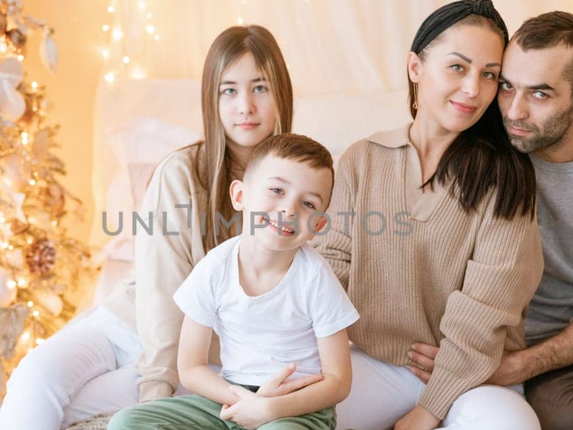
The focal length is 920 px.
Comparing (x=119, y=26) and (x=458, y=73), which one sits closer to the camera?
(x=458, y=73)

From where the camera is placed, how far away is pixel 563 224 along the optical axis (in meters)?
1.99

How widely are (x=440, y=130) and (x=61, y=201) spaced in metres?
1.42

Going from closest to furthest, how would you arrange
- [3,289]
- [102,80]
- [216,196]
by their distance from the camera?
[216,196] < [3,289] < [102,80]

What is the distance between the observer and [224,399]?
5.19ft

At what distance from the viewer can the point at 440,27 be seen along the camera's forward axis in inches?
70.3

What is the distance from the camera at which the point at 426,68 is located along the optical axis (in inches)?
70.9

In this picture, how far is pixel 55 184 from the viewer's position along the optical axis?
2.84 meters

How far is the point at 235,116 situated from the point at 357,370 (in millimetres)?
556

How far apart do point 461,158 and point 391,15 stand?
3.88 ft

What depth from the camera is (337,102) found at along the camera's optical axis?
269 centimetres

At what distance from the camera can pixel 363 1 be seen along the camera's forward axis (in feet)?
9.52

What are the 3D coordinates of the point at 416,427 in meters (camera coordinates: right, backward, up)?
(0.24, -1.69, -0.39)

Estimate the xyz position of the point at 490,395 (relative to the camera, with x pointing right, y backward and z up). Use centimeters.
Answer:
(37, -167, -32)

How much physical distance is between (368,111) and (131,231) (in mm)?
753

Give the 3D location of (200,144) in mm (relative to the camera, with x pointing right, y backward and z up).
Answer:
(-184, -1954, 151)

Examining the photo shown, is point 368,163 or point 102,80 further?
point 102,80

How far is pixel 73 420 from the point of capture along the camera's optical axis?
5.78 feet

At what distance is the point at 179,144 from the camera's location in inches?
106

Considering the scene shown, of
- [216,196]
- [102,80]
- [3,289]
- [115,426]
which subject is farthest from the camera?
[102,80]

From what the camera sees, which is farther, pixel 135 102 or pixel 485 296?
pixel 135 102

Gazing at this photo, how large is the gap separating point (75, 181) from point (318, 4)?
1.18m

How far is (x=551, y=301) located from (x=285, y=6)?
136cm
